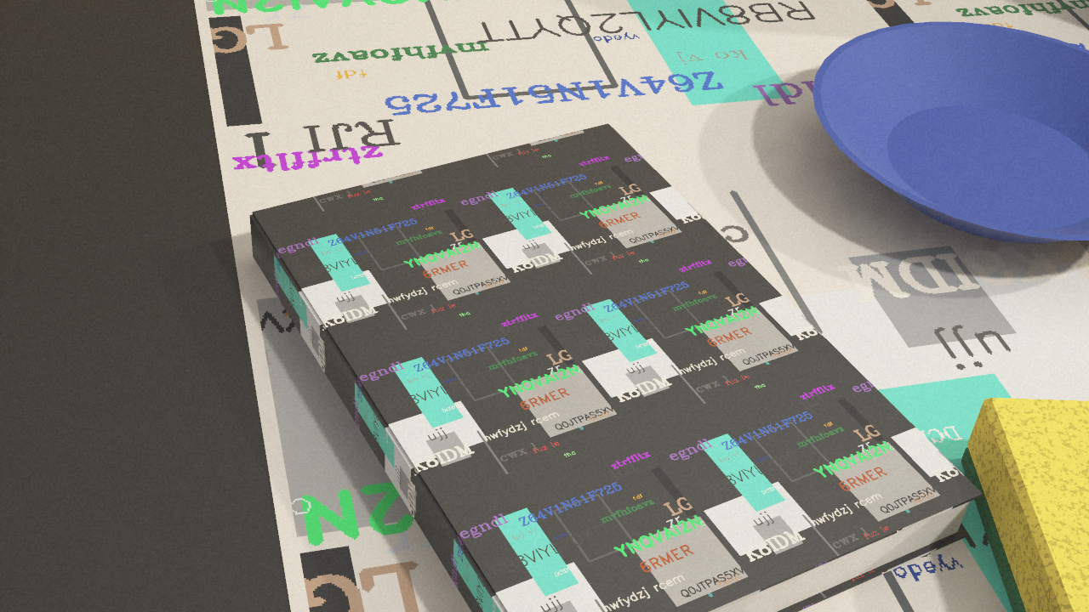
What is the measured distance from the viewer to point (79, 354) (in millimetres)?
432

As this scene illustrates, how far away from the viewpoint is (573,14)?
2.025 ft

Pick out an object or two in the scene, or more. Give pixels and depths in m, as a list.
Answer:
- plate (967, 125): 0.563 m

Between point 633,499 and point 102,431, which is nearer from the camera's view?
point 633,499

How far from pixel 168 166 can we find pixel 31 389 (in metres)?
0.12

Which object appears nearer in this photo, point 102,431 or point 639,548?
point 639,548

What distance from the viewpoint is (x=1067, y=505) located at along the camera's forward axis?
376 millimetres

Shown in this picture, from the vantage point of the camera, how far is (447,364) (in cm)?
41.3

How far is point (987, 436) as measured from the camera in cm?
40.3

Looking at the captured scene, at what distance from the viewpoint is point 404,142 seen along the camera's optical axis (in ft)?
1.75

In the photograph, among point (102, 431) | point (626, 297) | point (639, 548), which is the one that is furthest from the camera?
point (626, 297)

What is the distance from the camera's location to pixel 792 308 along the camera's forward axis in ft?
1.46

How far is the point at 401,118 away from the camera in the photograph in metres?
0.55

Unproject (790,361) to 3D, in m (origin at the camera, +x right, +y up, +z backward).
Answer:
(0.074, -0.017, -0.425)

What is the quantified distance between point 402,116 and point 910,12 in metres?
0.25

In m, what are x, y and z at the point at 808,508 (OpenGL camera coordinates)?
(0.071, -0.055, -0.380)

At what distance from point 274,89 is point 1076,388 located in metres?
0.32

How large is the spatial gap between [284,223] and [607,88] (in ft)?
0.56
